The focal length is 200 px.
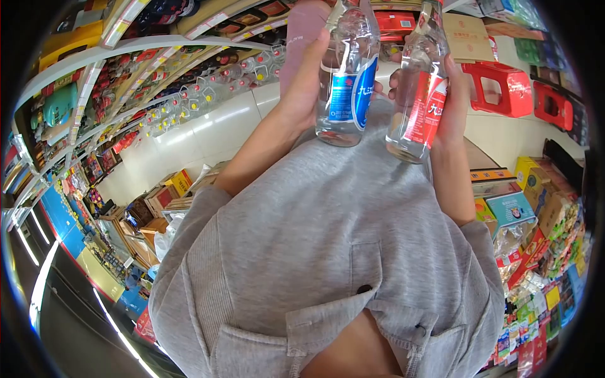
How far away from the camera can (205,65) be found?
1.013 metres

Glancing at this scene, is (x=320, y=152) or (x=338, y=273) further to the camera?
(x=320, y=152)

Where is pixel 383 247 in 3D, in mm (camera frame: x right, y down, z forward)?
(78, 51, 167)

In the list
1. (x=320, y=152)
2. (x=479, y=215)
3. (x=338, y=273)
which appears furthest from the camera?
(x=479, y=215)

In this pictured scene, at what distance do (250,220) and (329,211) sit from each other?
79 mm

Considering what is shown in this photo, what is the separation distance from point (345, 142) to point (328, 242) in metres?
0.135

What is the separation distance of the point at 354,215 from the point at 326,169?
0.233ft

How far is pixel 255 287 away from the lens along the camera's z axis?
14.4 centimetres

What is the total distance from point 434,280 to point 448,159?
18.4cm

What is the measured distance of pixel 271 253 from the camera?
0.164m

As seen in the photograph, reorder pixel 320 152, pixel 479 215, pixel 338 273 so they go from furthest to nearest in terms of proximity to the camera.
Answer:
1. pixel 479 215
2. pixel 320 152
3. pixel 338 273

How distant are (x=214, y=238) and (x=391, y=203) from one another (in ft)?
0.671

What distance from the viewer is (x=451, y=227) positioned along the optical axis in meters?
0.201

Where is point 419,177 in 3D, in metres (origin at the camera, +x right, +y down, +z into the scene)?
(0.182, -0.025, 0.259)

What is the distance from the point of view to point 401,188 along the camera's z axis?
23.1 cm

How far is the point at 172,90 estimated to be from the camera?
1196 mm

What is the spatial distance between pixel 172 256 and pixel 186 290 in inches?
2.41

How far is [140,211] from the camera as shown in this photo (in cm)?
176.8

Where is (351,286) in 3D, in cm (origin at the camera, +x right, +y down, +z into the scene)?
(4.3, 7.8, 14.6)

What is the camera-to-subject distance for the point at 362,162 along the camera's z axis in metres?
0.261

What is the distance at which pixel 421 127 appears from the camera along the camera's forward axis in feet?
0.611

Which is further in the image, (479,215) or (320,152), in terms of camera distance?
(479,215)
